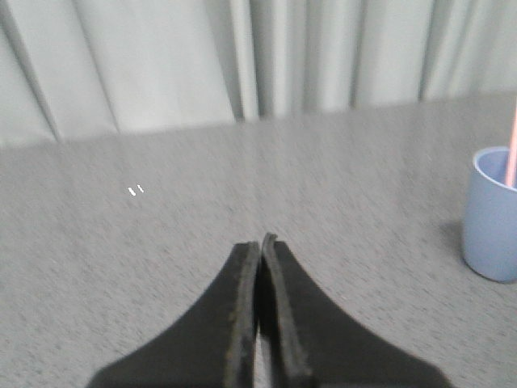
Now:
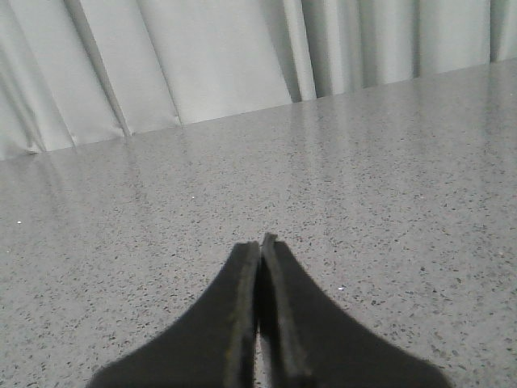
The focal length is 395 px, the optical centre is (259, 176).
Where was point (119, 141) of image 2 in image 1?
[50, 146]
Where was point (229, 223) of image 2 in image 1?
[166, 301]
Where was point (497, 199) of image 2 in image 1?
[396, 302]
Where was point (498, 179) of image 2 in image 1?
[400, 276]
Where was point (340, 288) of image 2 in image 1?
out of view
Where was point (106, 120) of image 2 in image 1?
[33, 120]
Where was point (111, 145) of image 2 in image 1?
[38, 150]
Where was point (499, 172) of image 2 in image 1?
[403, 266]
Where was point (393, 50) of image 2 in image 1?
[334, 79]
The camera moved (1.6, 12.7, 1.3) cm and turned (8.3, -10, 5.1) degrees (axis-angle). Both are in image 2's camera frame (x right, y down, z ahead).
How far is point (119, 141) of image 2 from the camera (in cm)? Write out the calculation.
Same point in image 1: (50, 146)
Lens distortion: small
Without the rotation = (50, 146) rotated by (-8.3, 10, -5.1) degrees = (132, 218)
Shift in y = 218 - 141 = 77 px
Pixels from centre = 218 - 176 = 42 px
Depth = (focal length * move down - pixels from centre * move ahead) / shift = (395 * 12.7 - 42 * 1.3) / 77 = (5016.5 - 54.6) / 77 = 4961.9 / 77 = 64.4 cm
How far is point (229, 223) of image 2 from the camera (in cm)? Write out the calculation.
Same point in image 1: (166, 301)
Lens distortion: small
Without the rotation = (166, 301) rotated by (-8.3, 10, -5.1) degrees = (248, 369)
Shift in y = 369 - 223 = 146 px
Pixels from centre = 369 - 176 = 193 px
Depth = (focal length * move down - pixels from centre * move ahead) / shift = (395 * 12.7 - 193 * 1.3) / 146 = (5016.5 - 250.9) / 146 = 4765.6 / 146 = 32.6 cm
